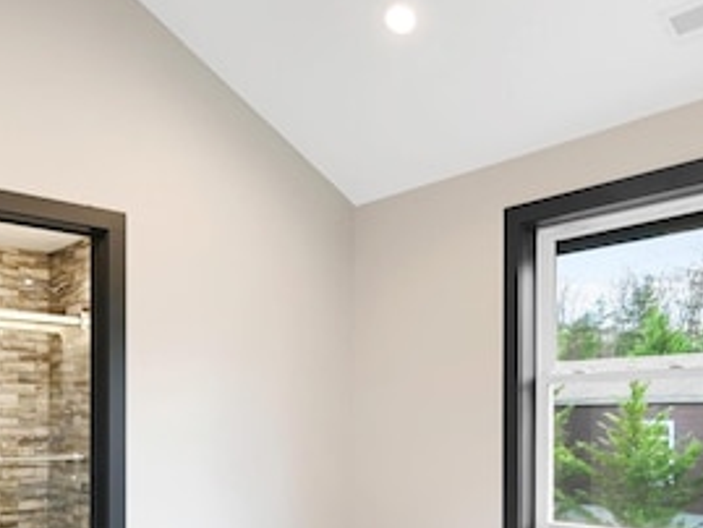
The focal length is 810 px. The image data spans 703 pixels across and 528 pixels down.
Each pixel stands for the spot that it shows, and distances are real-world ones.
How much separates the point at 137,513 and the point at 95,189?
5.13ft

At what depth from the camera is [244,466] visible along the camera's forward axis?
4.19 m

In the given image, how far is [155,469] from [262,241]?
138 centimetres

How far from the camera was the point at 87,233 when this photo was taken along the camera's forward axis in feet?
12.6

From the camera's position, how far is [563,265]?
4.15m

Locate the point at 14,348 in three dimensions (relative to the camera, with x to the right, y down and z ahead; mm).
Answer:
(-2694, 670, 6172)

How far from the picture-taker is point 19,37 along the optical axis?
3.66m

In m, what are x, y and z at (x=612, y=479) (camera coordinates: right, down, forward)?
(1.19, 1.01, 3.81)

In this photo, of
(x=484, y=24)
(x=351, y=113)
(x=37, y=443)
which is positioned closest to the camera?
(x=484, y=24)

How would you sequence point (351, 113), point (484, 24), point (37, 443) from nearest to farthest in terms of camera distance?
point (484, 24)
point (351, 113)
point (37, 443)

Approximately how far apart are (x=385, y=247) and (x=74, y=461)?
122 inches

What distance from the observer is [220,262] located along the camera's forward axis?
4266 millimetres

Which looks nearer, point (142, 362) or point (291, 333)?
point (142, 362)

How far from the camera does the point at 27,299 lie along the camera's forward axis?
6289mm

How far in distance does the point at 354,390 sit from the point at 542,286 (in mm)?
1275

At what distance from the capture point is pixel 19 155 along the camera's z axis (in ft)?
11.7

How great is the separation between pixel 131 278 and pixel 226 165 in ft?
2.80

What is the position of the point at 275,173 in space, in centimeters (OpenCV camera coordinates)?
(-44, -48, 460)

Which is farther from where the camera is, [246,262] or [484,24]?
[246,262]

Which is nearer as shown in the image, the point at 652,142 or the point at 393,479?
the point at 652,142

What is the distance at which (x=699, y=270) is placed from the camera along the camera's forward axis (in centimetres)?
369

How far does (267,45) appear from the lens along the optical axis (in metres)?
4.12

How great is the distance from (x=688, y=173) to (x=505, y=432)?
1.37 meters
